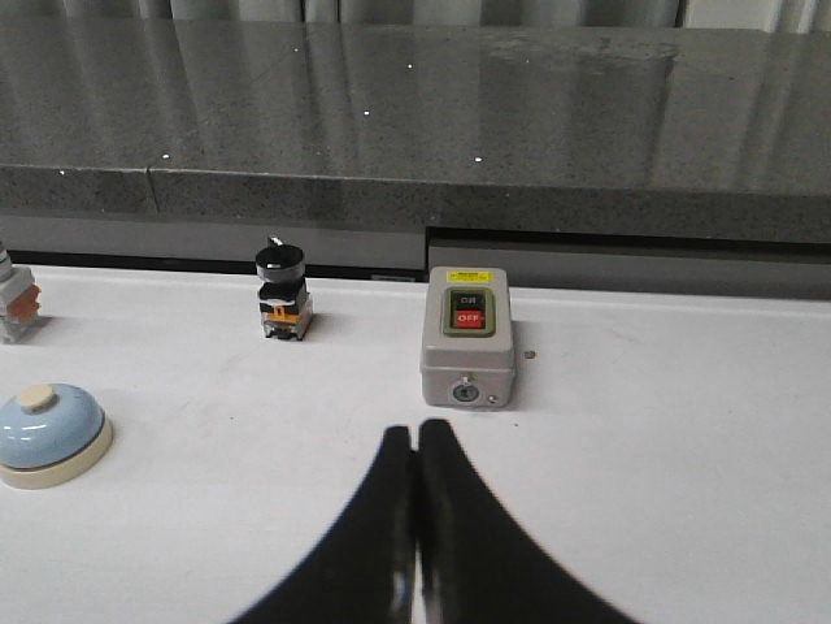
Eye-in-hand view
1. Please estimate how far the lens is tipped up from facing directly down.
56°.
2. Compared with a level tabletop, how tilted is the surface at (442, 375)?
88°.
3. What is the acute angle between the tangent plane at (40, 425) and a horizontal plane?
31°.
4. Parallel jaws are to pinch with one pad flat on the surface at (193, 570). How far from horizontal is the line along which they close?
90°.
